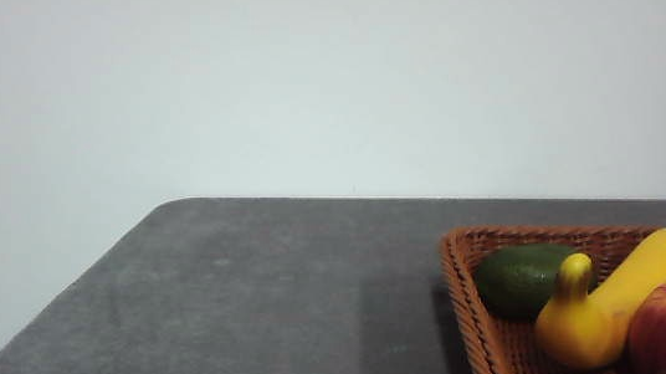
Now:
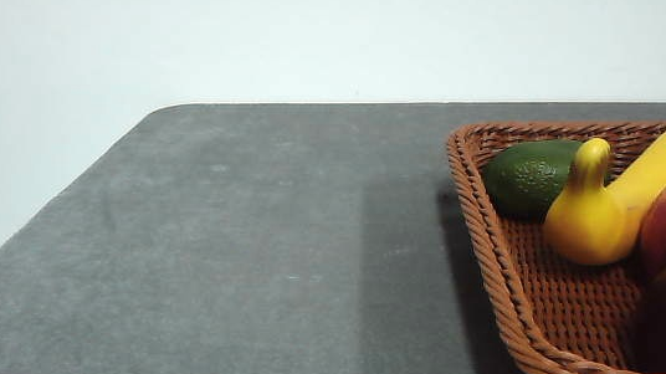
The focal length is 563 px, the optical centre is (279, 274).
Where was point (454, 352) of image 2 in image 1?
out of view
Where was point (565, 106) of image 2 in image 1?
[553, 202]
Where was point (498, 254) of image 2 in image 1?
[491, 363]
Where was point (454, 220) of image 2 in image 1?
[449, 319]
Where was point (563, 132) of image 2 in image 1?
[550, 236]
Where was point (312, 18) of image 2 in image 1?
[311, 122]
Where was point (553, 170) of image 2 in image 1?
[542, 274]
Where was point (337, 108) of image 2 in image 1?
[335, 203]
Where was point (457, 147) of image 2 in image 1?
[449, 250]
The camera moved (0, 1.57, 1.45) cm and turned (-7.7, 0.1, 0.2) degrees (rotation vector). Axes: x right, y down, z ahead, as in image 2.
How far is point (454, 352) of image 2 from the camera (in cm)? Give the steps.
In image 1: out of view, so can't triangulate
Depth ~ 31.1 cm
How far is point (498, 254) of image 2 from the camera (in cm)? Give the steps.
In image 1: (491, 363)
Lens distortion: small
Corrected for the turn = (491, 363) rotated by (7.7, -0.1, -0.2) degrees = (488, 286)
Parallax in y = 286 - 254 = 32 px
Pixels from centre = 286 - 274 = 12 px
Depth = (focal length * move down - pixels from centre * move ahead) / parallax = (563 * 1.57 - 12 * 1.45) / 32 = (883.91 - 17.4) / 32 = 866.51 / 32 = 27.1 cm
